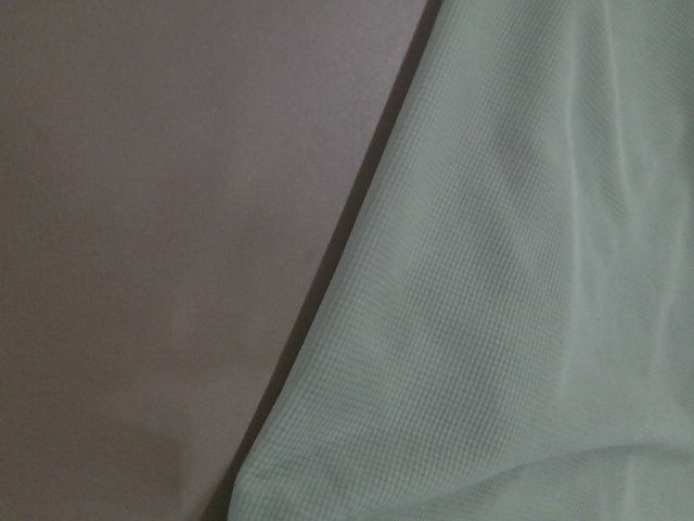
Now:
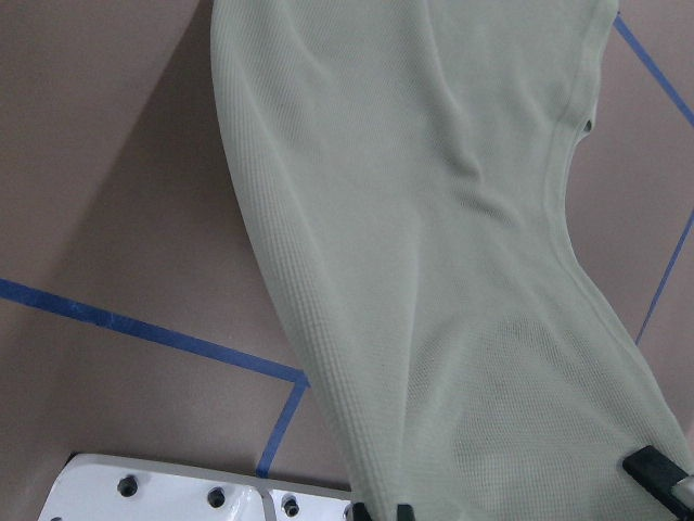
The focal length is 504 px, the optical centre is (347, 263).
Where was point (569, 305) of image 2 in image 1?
out of view
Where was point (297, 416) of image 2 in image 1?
out of view
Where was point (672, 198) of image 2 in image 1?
out of view
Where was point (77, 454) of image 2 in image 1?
out of view
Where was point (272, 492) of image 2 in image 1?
out of view
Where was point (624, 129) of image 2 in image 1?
out of view
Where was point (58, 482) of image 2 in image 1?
out of view
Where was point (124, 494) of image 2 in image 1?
out of view
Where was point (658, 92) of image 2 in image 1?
out of view
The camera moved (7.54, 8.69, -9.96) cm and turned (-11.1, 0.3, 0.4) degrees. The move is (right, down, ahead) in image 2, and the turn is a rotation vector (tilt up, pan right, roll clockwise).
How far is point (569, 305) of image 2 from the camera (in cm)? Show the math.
Match in image 1: out of view, so can't triangulate
Depth: about 41.4 cm
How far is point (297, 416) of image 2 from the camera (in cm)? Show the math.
Match in image 1: out of view, so can't triangulate
Depth: about 35.7 cm
